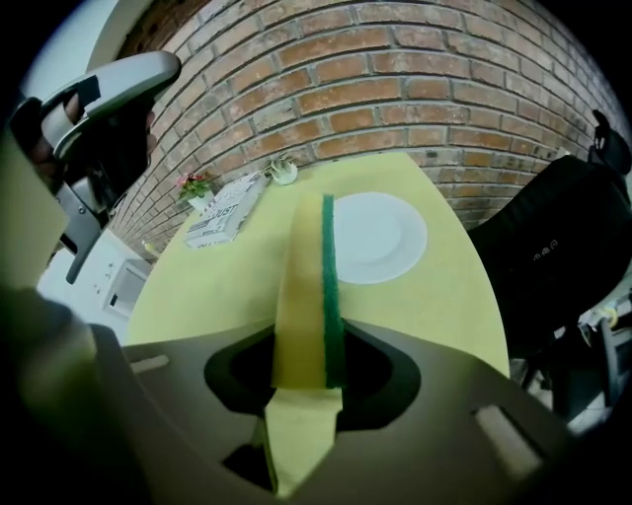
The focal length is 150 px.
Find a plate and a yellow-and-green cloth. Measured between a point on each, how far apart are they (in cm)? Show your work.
Plate: at (380, 237), depth: about 18.0 cm
Yellow-and-green cloth: at (307, 285), depth: about 10.4 cm
Offset across the image: about 9.6 cm
Depth offset = 18.0 - 10.4 = 7.6 cm
Distance = sqrt(offset across the image^2 + depth offset^2) = sqrt(9.6^2 + 7.6^2) = 12.2 cm
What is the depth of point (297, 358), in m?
0.08
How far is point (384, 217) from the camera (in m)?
0.20
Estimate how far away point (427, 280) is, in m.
0.14
